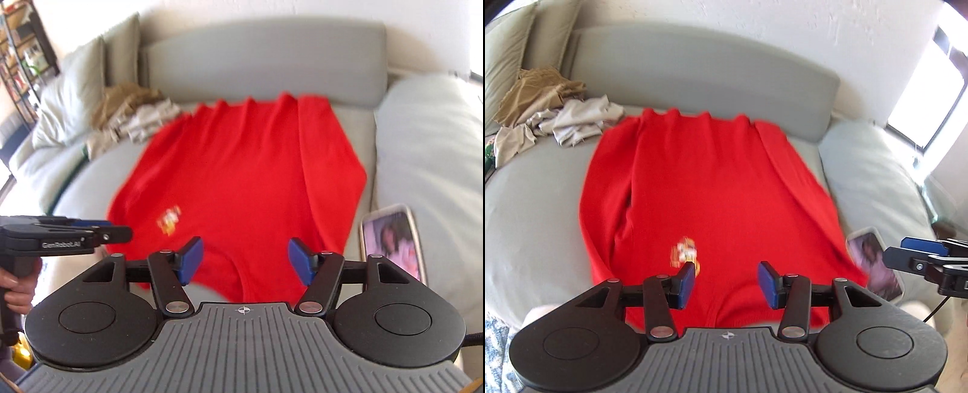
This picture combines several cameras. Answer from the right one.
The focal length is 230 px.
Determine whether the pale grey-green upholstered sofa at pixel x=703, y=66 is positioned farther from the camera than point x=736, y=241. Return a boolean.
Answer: true
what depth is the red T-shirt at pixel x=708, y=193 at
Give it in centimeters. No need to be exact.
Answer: 38 cm
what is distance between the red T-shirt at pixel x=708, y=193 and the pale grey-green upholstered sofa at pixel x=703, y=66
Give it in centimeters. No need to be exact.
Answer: 41 cm
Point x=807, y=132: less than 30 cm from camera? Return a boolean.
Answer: false
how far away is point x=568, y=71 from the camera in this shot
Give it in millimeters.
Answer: 485 mm
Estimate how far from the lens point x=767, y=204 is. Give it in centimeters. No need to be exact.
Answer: 40 cm
